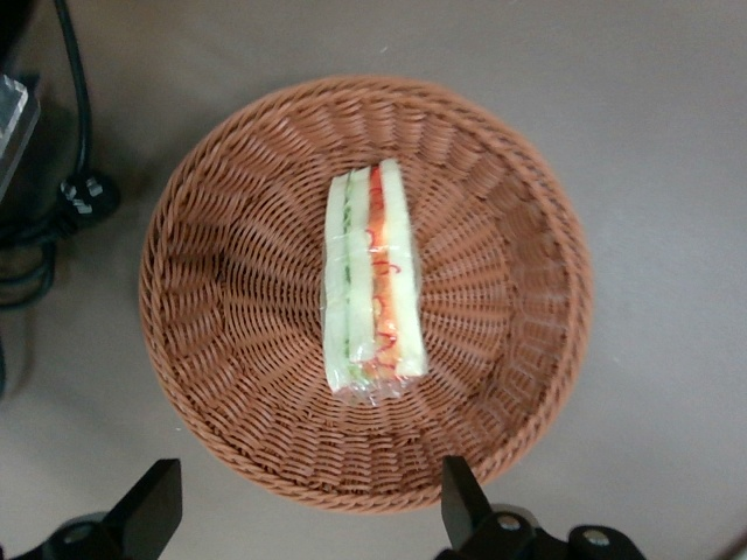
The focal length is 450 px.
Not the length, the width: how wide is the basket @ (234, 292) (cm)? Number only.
28.7
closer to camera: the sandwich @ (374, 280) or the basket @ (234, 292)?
sandwich
